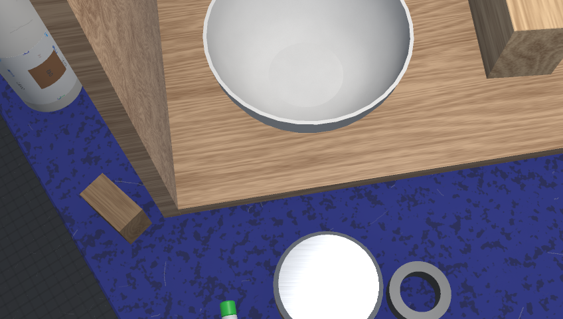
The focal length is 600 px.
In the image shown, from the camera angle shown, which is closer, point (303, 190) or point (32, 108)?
point (303, 190)

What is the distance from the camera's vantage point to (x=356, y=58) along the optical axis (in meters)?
0.56

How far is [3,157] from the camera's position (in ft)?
4.86

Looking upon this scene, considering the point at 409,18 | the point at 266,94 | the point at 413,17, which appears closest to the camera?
the point at 409,18

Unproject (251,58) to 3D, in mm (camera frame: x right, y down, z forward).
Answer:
(-28, -92, 553)

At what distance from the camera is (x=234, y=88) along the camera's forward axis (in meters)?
0.52

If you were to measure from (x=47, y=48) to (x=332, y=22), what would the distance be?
0.25 metres

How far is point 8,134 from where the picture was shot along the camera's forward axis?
150.5 cm

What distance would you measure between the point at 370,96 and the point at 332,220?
113mm

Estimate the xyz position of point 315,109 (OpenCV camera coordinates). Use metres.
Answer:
(0.030, -0.044, 0.538)

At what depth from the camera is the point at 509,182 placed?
1.737 ft

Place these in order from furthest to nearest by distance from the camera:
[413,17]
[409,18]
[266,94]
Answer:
[413,17]
[266,94]
[409,18]

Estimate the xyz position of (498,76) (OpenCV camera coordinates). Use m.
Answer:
(0.199, -0.076, 0.552)

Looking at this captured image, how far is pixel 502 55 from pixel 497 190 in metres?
0.12

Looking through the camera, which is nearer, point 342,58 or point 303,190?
point 303,190

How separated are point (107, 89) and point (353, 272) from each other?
0.24 meters

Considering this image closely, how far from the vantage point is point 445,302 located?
47.0cm

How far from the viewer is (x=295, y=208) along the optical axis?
1.714 ft

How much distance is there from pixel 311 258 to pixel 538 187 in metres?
0.22

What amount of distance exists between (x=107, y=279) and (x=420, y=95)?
31.8 centimetres

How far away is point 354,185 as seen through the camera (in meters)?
0.53

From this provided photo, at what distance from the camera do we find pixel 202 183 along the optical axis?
0.52 meters

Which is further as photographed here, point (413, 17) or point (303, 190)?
point (413, 17)
